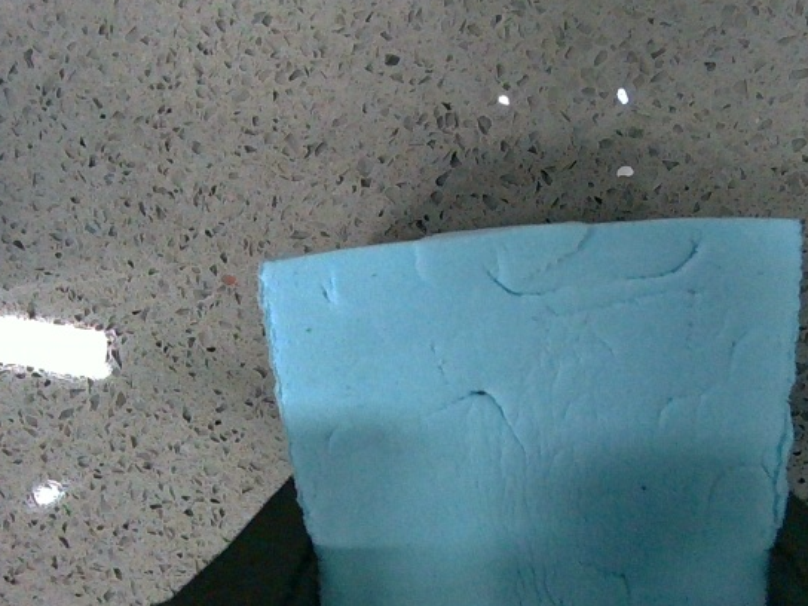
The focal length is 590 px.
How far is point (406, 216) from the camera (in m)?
0.13
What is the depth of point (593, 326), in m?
0.07
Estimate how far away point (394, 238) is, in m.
0.13
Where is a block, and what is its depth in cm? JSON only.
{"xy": [538, 416], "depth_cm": 6.9}
